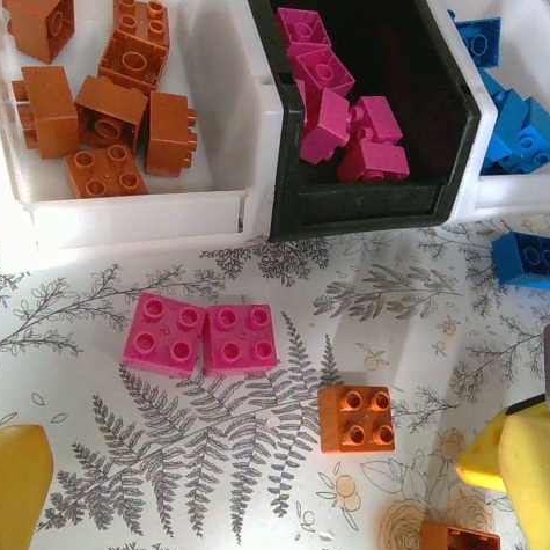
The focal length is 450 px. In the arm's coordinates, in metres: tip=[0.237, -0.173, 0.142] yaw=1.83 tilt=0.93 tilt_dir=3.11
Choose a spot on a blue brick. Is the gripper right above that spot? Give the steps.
Blue brick: pixel (540, 259)
Going straight down, the gripper lands at: (174, 466)
Gap right in the picture ≈ 0.232 m
Gap up in the picture ≈ 0.127 m
Picture right, in the arm's axes = (cos(yaw), sin(yaw)) = (cos(1.83), sin(1.83)) = (-0.256, 0.967)
Picture up, in the arm's axes = (-sin(yaw), cos(yaw)) = (-0.967, -0.256)
Move = gap right × picture right + gap up × picture up = 0.232 × (-0.256, 0.967) + 0.127 × (-0.967, -0.256) = (-0.182, 0.192) m
Goal = tip + move = (0.237, -0.173) + (-0.182, 0.192) = (0.055, 0.019) m
Length of the move = √((-0.182)² + 0.192²) = 0.265 m
Lined up (within 0.02 m)? 0.265 ≥ 0.02, so no
